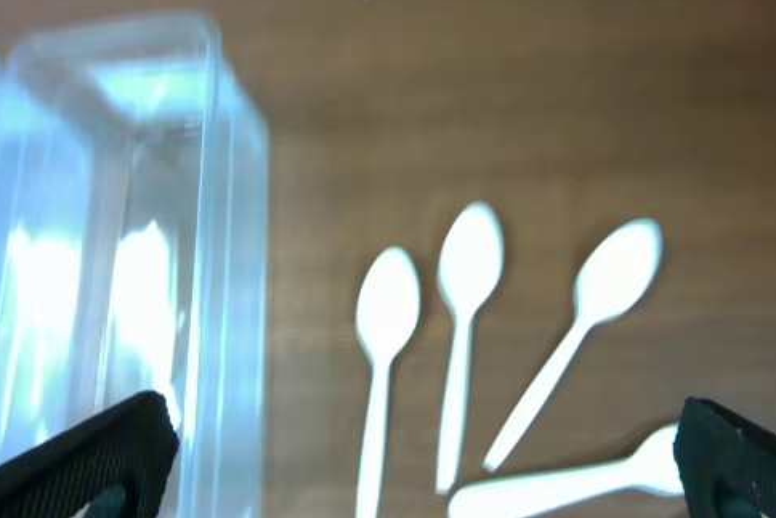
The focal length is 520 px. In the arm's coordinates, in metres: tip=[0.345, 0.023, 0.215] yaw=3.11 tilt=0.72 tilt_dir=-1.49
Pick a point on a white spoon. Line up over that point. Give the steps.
White spoon: pixel (618, 270)
Going straight down, the gripper lands at: (461, 392)
Error right in the picture ≈ 0.098 m
Error up in the picture ≈ 0.073 m
Picture right, in the arm's axes = (cos(yaw), sin(yaw)) = (cos(3.11), sin(3.11)) = (-1.000, 0.032)
Picture up, in the arm's axes = (-sin(yaw), cos(yaw)) = (-0.032, -1.000)
Move = error right × picture right + error up × picture up = 0.098 × (-1.000, 0.032) + 0.073 × (-0.032, -1.000) = (-0.100, -0.070) m
New position = tip + move = (0.345, 0.023) + (-0.100, -0.070) = (0.245, -0.047) m
Length of the move = √((-0.100)² + (-0.070)²) = 0.122 m
Lined up before moving (within 0.02 m)? 0.122 ≥ 0.02, so no
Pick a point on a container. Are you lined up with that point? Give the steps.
Container: pixel (101, 300)
Going straight down, the gripper lands at: (461, 392)
Error right in the picture ≈ -0.248 m
Error up in the picture ≈ 0.059 m
Picture right, in the arm's axes = (cos(yaw), sin(yaw)) = (cos(3.11), sin(3.11)) = (-1.000, 0.032)
Picture up, in the arm's axes = (-sin(yaw), cos(yaw)) = (-0.032, -1.000)
Move = error right × picture right + error up × picture up = -0.248 × (-1.000, 0.032) + 0.059 × (-0.032, -1.000) = (0.246, -0.067) m
New position = tip + move = (0.345, 0.023) + (0.246, -0.067) = (0.591, -0.044) m
Length of the move = √(0.246² + (-0.067)²) = 0.255 m
Lined up (within 0.02 m)? 0.255 ≥ 0.02, so no
